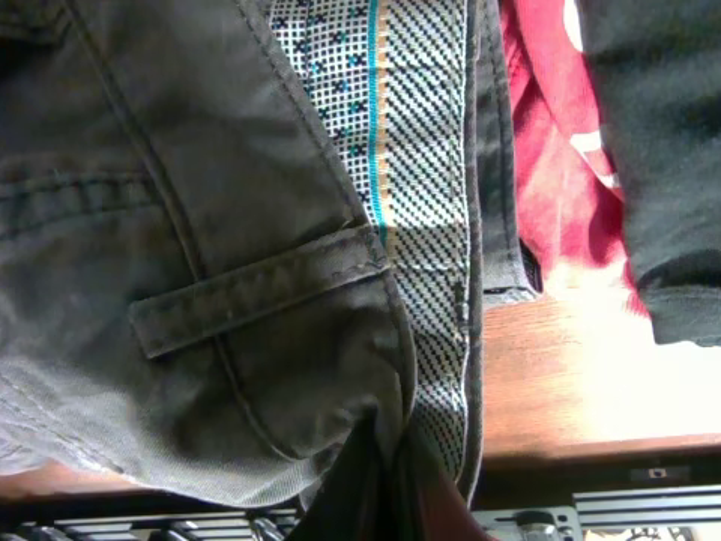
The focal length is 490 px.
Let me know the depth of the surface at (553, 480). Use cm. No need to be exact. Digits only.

31

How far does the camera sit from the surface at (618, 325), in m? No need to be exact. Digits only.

0.22

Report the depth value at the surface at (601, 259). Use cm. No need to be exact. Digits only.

17

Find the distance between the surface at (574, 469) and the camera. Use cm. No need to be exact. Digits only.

31

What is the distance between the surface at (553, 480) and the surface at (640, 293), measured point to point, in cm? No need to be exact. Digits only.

19

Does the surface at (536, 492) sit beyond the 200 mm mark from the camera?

yes

